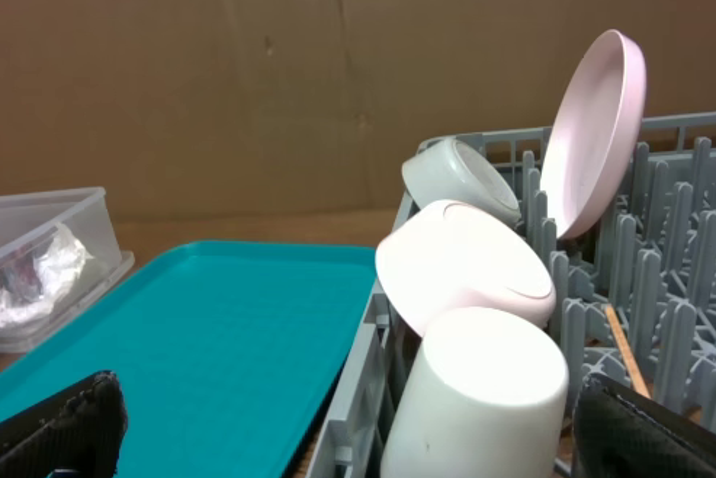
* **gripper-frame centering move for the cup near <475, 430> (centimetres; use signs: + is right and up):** 4.5, -6.3
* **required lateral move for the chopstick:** right
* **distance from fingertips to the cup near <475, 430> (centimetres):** 9.2
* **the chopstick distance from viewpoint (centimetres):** 30.6
